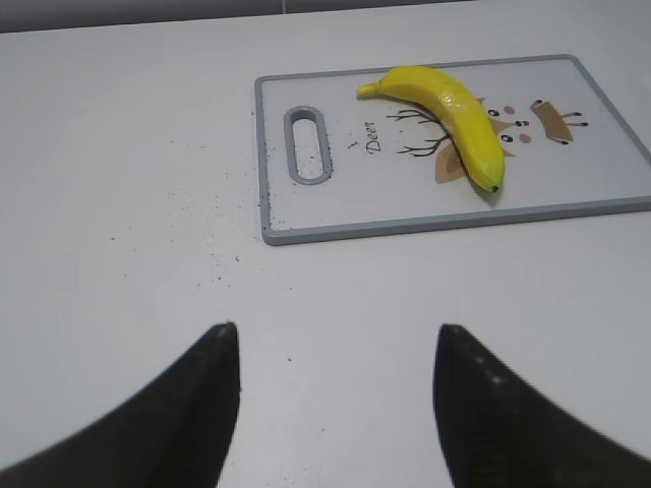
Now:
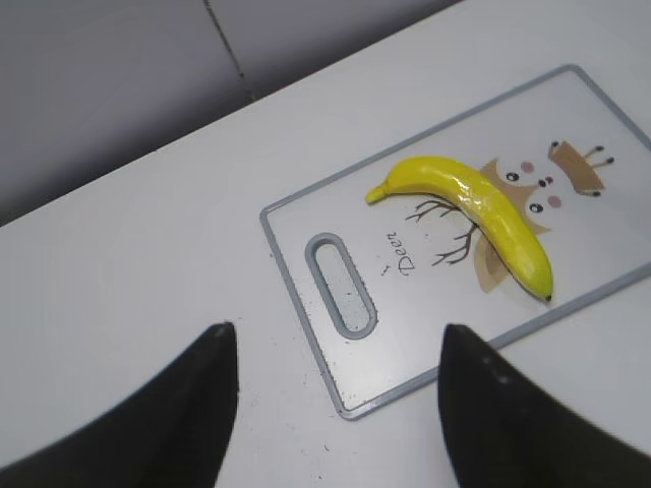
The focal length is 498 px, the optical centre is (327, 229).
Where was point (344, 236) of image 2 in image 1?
[325, 113]
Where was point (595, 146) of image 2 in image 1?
[574, 112]
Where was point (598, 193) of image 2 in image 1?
[566, 143]
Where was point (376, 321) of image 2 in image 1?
[329, 177]
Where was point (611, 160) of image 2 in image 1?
[585, 124]
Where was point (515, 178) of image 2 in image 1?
[495, 114]
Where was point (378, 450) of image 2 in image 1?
[286, 274]
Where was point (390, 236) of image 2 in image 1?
[367, 124]
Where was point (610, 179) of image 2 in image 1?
[580, 136]
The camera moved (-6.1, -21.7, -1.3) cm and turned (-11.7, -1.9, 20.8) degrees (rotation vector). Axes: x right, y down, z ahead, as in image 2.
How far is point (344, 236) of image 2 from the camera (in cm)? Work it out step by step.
Match in image 1: (325, 113)
Lens distortion: small
With the camera's turn undone = (325, 113) rotated by (11.7, 1.9, -20.8) degrees = (279, 7)
Disparity in y = 7 - 236 = -229 px
Pixels from centre = 7 - 229 = -222 px
Depth = (focal length * move down - pixels from centre * move ahead) / disparity = (498 * (-21.7) - (-222) * (-1.3)) / (-229) = (-10806.6 - 288.6) / (-229) = -11095.2 / (-229) = 48.5 cm
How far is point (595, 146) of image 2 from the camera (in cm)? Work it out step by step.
Match in image 1: (574, 112)
Lens distortion: small
With the camera's turn undone = (574, 112) rotated by (11.7, 1.9, -20.8) degrees = (535, -99)
Disparity in y = -99 - 146 = -245 px
Pixels from centre = -99 - 229 = -328 px
Depth = (focal length * move down - pixels from centre * move ahead) / disparity = (498 * (-21.7) - (-328) * (-1.3)) / (-245) = (-10806.6 - 426.4) / (-245) = -11233 / (-245) = 45.8 cm
